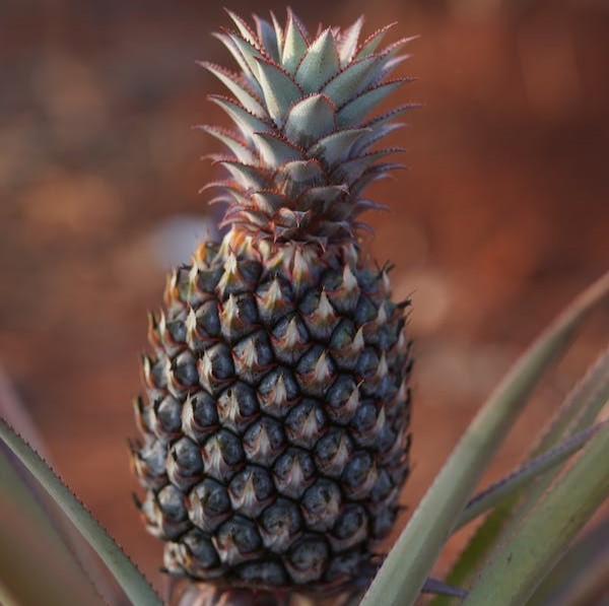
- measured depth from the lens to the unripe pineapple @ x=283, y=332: 56.5 cm
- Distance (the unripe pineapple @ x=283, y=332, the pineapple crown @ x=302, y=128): 9.2 cm
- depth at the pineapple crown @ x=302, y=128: 57.6 cm
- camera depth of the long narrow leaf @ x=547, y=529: 52.9 cm
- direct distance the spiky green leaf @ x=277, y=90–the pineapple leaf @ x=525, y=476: 20.3 cm
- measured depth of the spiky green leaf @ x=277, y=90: 58.1 cm
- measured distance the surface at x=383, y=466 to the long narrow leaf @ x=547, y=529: 9.1 cm
